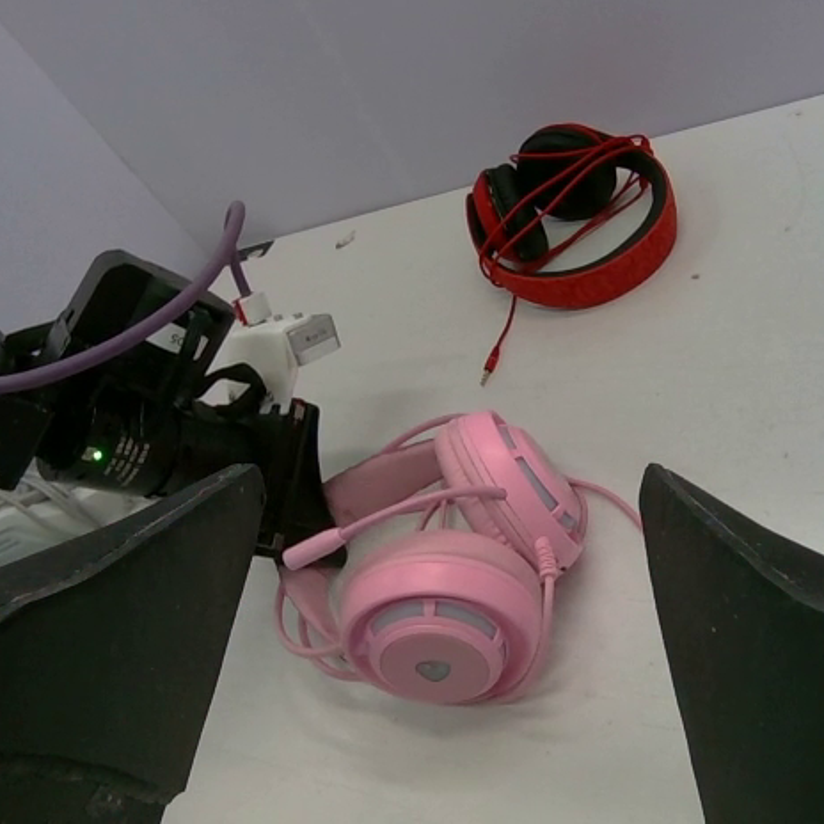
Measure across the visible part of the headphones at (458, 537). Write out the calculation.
True size ≈ 15.1 cm
Edges: (362, 679), (528, 437)
Size in pixels = √((528 - 362)² + (679 - 437)²) = 293 px
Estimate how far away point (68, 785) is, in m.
0.08
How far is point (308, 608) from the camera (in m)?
0.43
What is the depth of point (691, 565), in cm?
11.7
